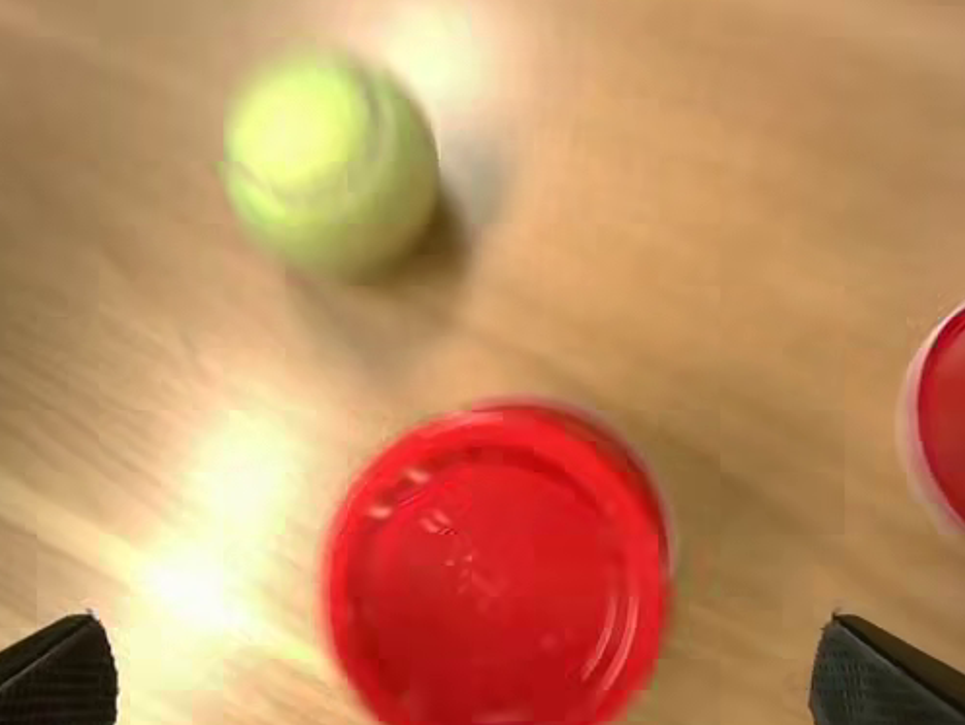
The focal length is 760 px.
Operator: How wide is the uncovered ball near column 332, row 160 from the gripper's point of view, in cm?
Robot: 6.4 cm
Operator: Tell which is farther away: the uncovered ball near column 332, row 160 or the inverted red cup near column 496, row 584.
Robot: Looks like the uncovered ball.
